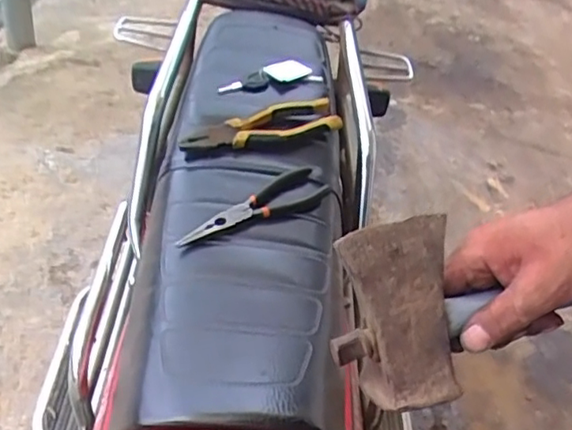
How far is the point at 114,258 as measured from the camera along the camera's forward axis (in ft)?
2.865

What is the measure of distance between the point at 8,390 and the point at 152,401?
3.425 ft

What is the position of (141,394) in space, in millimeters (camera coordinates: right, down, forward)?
(-119, 149, 498)

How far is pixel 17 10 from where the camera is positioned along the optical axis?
2.614m

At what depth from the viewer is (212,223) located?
630 mm

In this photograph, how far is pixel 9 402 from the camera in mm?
1336

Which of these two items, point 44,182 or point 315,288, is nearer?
point 315,288

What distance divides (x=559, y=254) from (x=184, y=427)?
0.300m

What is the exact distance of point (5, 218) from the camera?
5.867ft

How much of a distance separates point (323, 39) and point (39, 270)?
3.411 ft

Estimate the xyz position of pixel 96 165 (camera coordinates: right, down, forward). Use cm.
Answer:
(-65.6, -17.1, 208.4)

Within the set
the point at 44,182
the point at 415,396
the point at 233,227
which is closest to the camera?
the point at 415,396

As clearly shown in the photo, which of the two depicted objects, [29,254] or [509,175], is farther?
[509,175]

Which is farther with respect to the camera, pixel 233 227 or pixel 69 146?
pixel 69 146

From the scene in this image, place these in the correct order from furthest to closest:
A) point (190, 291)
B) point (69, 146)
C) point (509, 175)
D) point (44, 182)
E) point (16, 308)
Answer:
point (509, 175), point (69, 146), point (44, 182), point (16, 308), point (190, 291)

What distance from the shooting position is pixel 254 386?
0.496 meters

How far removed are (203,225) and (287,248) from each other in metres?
0.091

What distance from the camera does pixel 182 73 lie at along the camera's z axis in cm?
93.0

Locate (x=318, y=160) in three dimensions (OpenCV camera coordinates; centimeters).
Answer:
(4.1, -6.8, 75.2)

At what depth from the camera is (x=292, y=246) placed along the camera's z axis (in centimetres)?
64.3

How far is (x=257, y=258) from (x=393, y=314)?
25.0 centimetres

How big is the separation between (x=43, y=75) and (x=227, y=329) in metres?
2.225

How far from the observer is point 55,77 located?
102.44 inches
